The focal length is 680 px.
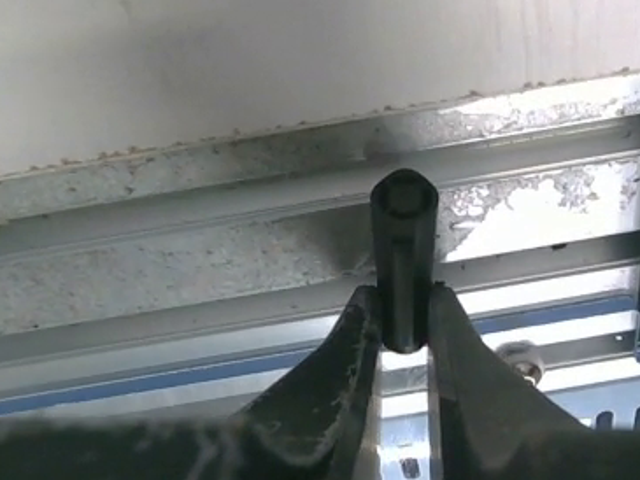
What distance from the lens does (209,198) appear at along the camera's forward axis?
13.4 cm

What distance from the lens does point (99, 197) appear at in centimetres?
13.3

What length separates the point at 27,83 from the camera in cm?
11.6

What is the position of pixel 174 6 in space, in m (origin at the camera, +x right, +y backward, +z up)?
(-0.022, -0.107, 0.036)

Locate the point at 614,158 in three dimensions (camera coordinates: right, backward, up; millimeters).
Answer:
(58, -128, 16)

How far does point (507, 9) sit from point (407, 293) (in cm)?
5.6

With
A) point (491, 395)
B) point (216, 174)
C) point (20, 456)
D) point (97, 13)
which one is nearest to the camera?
point (20, 456)

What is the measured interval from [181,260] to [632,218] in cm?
9.5

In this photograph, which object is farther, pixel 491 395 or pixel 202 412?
pixel 202 412

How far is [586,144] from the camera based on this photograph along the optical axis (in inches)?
4.98

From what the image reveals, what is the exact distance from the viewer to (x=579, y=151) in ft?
0.418

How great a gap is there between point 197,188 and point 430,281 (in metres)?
0.048

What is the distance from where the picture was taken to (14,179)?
0.129 metres

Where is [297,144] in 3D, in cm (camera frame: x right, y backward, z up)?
(-0.4, -12.5, 1.7)

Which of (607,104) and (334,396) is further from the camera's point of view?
(607,104)

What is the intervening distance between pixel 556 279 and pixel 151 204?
0.087 meters

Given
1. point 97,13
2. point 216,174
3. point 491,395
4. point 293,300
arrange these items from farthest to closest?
point 293,300 > point 216,174 > point 97,13 > point 491,395

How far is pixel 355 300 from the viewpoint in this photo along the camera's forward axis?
0.449 ft

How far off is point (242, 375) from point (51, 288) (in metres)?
0.046

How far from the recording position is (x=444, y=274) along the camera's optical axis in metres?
0.148

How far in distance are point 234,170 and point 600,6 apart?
70mm

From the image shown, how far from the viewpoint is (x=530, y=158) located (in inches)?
5.07

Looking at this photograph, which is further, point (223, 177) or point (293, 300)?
point (293, 300)
